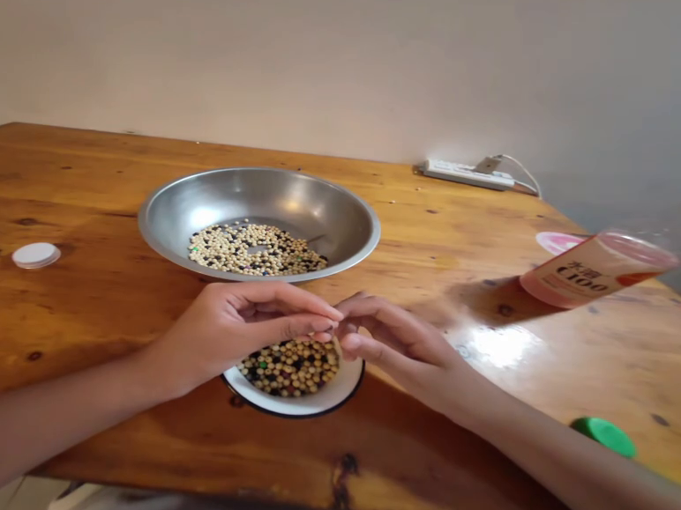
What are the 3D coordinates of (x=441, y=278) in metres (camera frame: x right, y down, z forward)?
(0.117, 0.036, 0.393)

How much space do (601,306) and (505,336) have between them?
0.17 m

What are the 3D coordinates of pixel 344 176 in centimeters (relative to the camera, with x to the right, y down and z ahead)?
(0.6, -21.4, 57.3)

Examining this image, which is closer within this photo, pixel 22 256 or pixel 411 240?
pixel 22 256

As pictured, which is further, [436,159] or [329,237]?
[436,159]

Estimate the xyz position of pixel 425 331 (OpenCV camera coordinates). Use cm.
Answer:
(5.0, 6.4, 20.4)

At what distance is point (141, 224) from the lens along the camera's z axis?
0.717 ft

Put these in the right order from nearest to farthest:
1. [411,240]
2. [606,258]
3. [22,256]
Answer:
[22,256], [606,258], [411,240]

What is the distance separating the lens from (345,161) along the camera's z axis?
62.6 centimetres

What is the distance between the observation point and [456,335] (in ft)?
1.08

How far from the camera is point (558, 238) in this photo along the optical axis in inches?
22.02

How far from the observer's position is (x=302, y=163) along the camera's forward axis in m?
0.57

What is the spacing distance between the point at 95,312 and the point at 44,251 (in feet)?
0.40

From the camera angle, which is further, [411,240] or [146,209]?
[411,240]

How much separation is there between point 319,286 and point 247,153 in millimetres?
448

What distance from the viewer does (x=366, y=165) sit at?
63.4 cm

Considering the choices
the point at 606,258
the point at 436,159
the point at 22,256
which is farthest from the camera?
the point at 436,159

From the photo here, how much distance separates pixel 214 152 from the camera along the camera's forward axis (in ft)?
1.71

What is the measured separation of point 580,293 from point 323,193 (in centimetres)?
31.5

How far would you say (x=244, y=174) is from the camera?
0.999 feet

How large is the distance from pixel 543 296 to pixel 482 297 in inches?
2.85

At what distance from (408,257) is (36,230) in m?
0.48

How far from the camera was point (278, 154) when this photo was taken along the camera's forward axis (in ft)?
1.90
